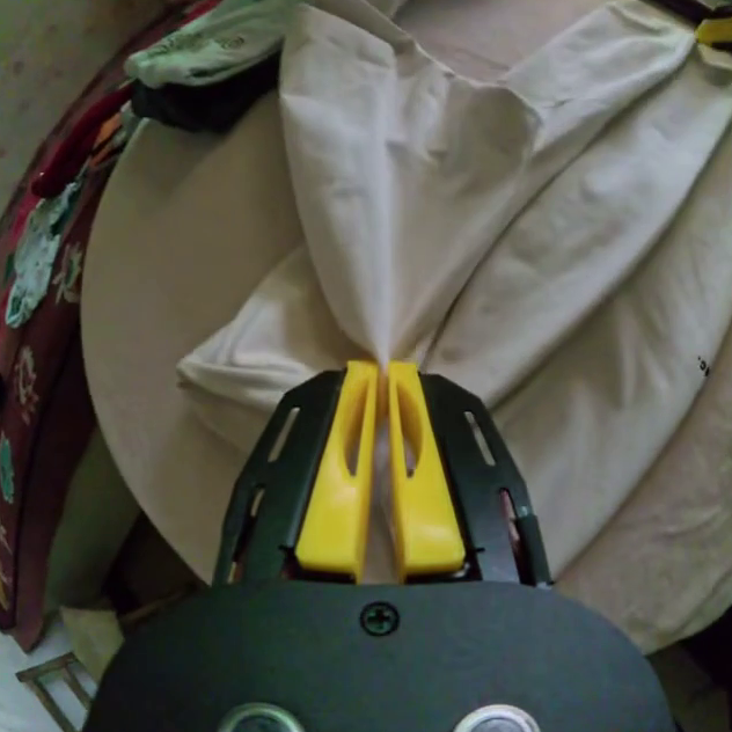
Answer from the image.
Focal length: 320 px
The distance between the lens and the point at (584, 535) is 130 mm.
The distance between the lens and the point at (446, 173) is 178 mm.
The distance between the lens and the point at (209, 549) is 191 mm.
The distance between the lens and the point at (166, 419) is 216 mm.
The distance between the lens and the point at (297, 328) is 191 mm.
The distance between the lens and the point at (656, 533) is 121 mm.
